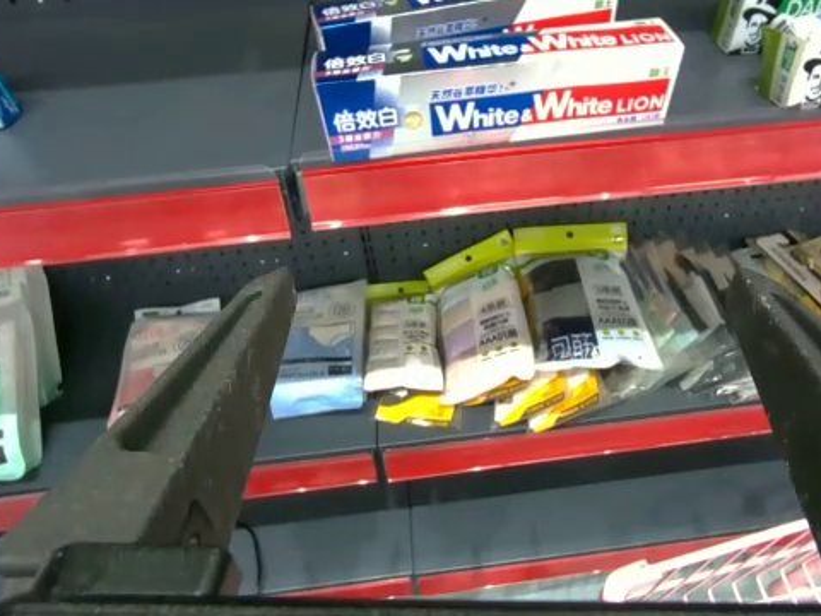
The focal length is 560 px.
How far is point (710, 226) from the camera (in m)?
0.83
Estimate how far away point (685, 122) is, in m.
0.38
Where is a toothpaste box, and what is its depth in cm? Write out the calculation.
Location: (503, 88)
Edge pixels: (321, 109), (678, 69)
Span in the image = √((678 − 321)² + (109 − 69)²) = 359 px
Physical span ≈ 22.4 cm
Depth = focal length × physical span / span in the image = 560 × 22.4 / 359 = 34.9 cm
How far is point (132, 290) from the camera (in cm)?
79.9
